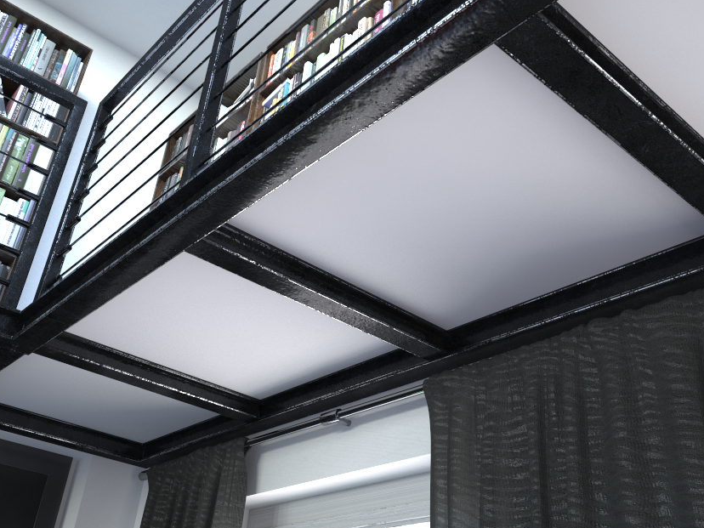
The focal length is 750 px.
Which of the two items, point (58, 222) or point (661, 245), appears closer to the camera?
point (661, 245)

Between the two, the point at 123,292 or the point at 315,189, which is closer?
the point at 315,189

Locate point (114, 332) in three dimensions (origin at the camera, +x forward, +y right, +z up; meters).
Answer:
(2.27, -0.72, -0.20)

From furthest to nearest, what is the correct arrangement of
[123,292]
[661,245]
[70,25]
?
[70,25]
[123,292]
[661,245]

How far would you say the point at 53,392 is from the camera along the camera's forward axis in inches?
110

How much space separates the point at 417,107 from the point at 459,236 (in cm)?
44

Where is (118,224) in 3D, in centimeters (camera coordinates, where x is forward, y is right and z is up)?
(365, -114, 19)

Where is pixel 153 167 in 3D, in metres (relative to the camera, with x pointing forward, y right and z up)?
(3.90, -1.04, 0.50)

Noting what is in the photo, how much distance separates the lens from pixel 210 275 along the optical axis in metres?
1.92

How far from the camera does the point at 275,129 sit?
141cm

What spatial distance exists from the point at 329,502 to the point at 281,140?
5.16 feet

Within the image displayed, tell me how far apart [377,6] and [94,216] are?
1702 mm

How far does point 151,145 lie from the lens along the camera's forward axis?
155 inches

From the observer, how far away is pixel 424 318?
2.05 metres

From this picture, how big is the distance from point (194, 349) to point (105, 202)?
158 centimetres

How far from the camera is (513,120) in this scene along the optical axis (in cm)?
134

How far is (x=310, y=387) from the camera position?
254 centimetres

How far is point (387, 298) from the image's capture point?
6.43ft

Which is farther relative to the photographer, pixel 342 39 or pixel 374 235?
pixel 342 39

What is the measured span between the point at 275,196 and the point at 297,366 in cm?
94

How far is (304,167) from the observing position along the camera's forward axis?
137cm

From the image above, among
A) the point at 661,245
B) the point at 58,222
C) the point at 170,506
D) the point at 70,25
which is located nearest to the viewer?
the point at 661,245

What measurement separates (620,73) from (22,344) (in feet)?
5.91
